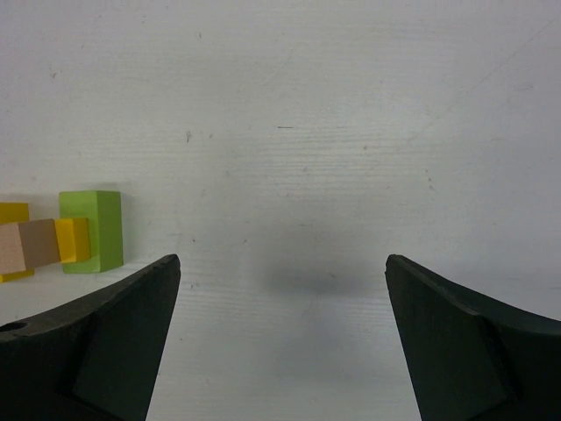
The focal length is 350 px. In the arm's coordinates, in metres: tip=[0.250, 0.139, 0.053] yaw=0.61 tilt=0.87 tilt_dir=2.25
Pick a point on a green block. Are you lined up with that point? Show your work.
Green block: pixel (96, 205)
Spot straight below the gripper: (295, 244)
Offset right in the picture ≈ -0.115 m
Offset up in the picture ≈ 0.024 m
Picture right, in the arm's axes = (cos(yaw), sin(yaw)) = (cos(0.61), sin(0.61)) = (0.820, 0.573)
Picture up, in the arm's axes = (-sin(yaw), cos(yaw)) = (-0.573, 0.820)
Move = offset right × picture right + offset up × picture up = -0.115 × (0.820, 0.573) + 0.024 × (-0.573, 0.820) = (-0.108, -0.046) m
New position = tip + move = (0.250, 0.139) + (-0.108, -0.046) = (0.142, 0.093) m
Length of the move = √((-0.108)² + (-0.046)²) = 0.117 m
Lined up (within 0.02 m)? 0.117 ≥ 0.02, so no
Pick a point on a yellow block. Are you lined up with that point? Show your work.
Yellow block: pixel (73, 231)
Spot straight below the gripper: (295, 244)
Offset right in the picture ≈ -0.120 m
Offset up in the picture ≈ 0.010 m
Picture right, in the arm's axes = (cos(yaw), sin(yaw)) = (cos(0.61), sin(0.61)) = (0.820, 0.573)
Picture up, in the arm's axes = (-sin(yaw), cos(yaw)) = (-0.573, 0.820)
Move = offset right × picture right + offset up × picture up = -0.120 × (0.820, 0.573) + 0.010 × (-0.573, 0.820) = (-0.104, -0.061) m
New position = tip + move = (0.250, 0.139) + (-0.104, -0.061) = (0.146, 0.078) m
Length of the move = √((-0.104)² + (-0.061)²) = 0.121 m
Lined up (within 0.02 m)? 0.121 ≥ 0.02, so no
